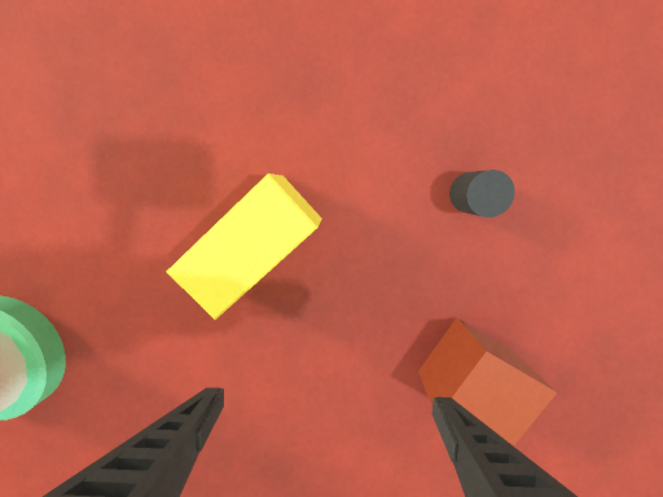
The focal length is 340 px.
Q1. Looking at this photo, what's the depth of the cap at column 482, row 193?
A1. Roughly 0.194 m

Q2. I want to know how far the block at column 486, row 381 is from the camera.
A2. Roughly 0.196 m

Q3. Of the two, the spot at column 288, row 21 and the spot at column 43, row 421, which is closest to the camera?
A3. The spot at column 288, row 21

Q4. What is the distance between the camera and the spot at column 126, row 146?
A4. Roughly 0.225 m

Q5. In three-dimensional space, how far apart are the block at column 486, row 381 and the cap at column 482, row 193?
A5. Roughly 0.109 m

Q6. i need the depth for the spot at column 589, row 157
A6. Roughly 0.219 m

